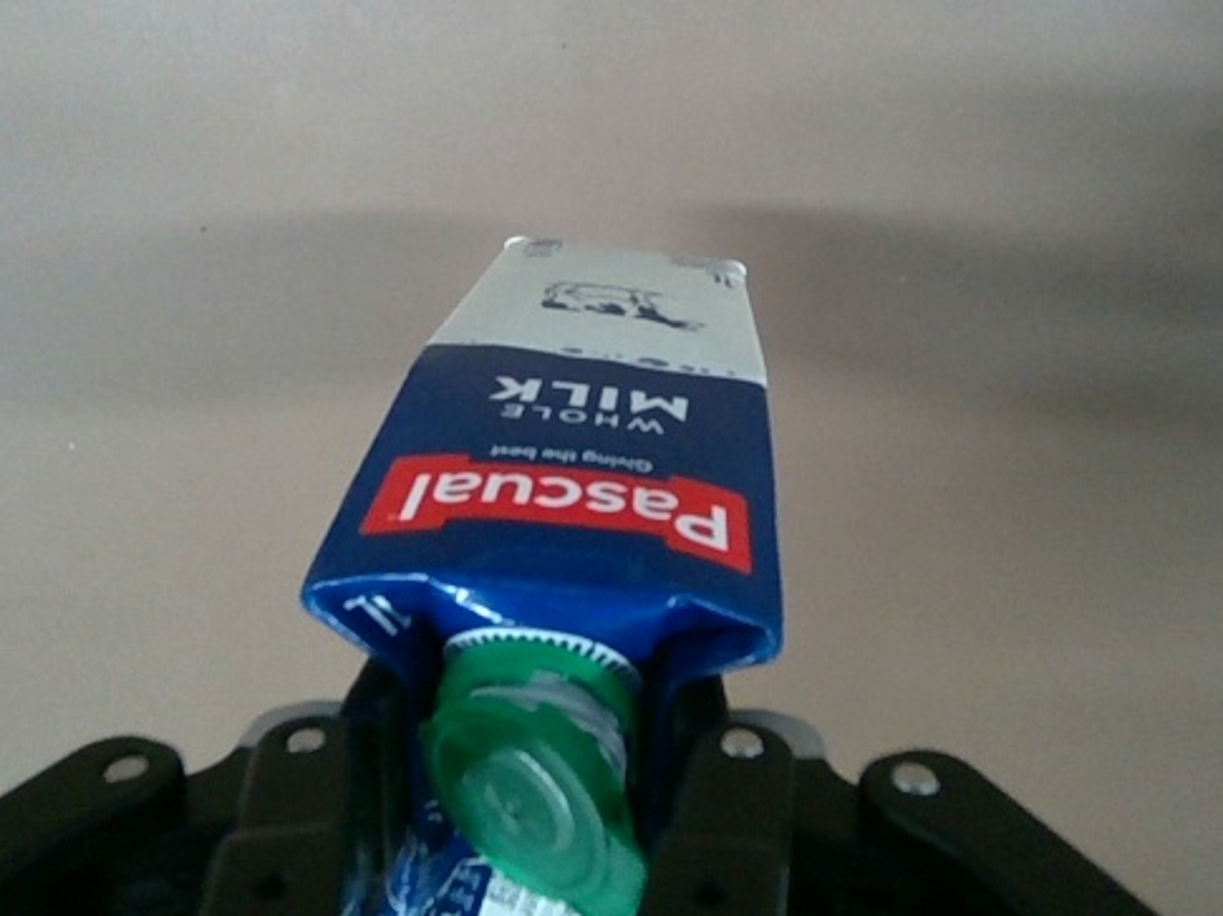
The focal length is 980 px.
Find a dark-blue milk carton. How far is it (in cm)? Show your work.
Location: (556, 531)
Endpoints: (360, 467), (741, 664)
Span in pixels = √((741 - 360)² + (664 - 467)²) = 429 px
Physical span ≈ 6.3 cm
Depth = focal length · physical span / span in pixels = 980 · 6.3 / 429 = 14.4 cm
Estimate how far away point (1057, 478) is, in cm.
50.6
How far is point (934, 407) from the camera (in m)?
0.499
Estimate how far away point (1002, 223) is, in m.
0.469
